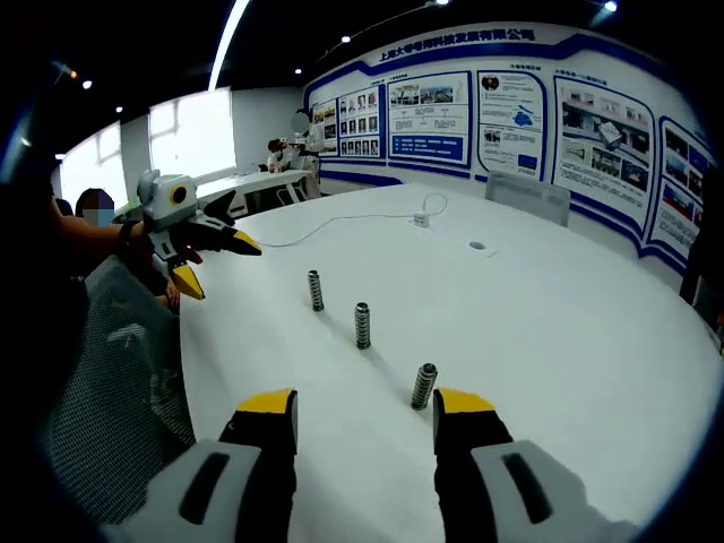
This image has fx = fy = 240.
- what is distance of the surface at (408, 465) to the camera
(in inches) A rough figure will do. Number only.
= 6
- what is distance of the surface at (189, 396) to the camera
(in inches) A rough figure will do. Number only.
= 8
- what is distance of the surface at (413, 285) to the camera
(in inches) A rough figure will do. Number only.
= 15
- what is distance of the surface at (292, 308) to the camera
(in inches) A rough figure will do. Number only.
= 13
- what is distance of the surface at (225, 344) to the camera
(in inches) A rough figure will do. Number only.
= 10
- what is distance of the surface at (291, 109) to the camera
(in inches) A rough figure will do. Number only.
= 142
